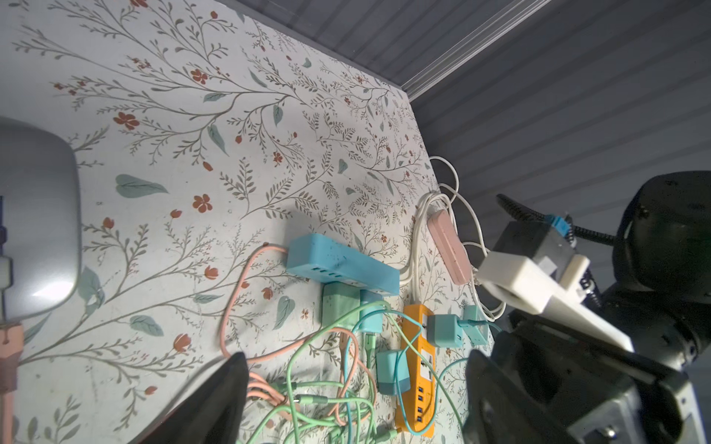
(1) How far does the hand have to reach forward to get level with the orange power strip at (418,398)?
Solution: It's 135 millimetres.
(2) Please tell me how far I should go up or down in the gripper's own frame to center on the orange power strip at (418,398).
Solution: Go 261 millimetres down.
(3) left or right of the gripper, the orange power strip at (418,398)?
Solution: Confirmed: right.
